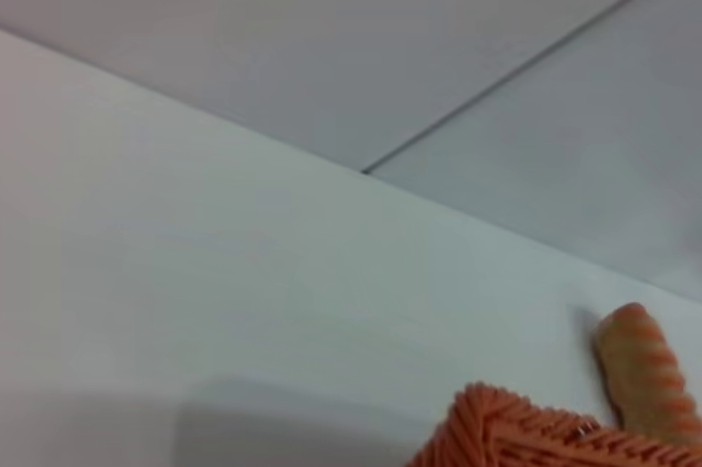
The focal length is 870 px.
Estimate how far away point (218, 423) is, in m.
0.29
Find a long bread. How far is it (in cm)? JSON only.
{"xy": [651, 376], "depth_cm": 55.2}
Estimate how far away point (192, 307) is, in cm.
30.9
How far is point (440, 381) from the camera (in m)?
0.42
